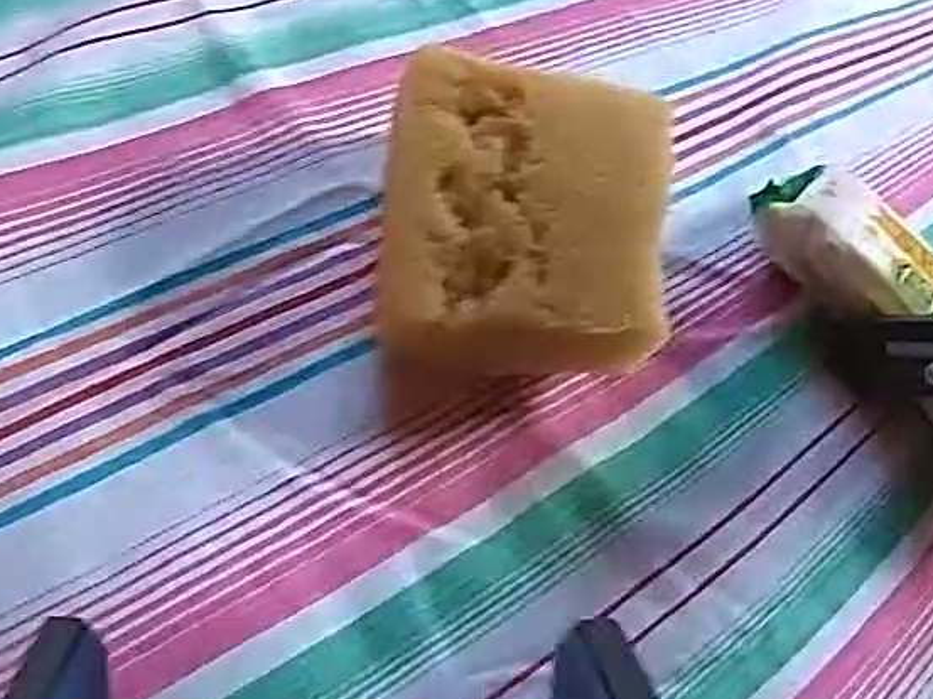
If this image had been mistakenly mirrored left-to-right, on which side of the sponge block at (520, 233) would the packet at (857, 238) appear, right or left? left
If you scanned the image starting at its right edge, which would you reach last, the packet at (857, 238) or the sponge block at (520, 233)? the sponge block
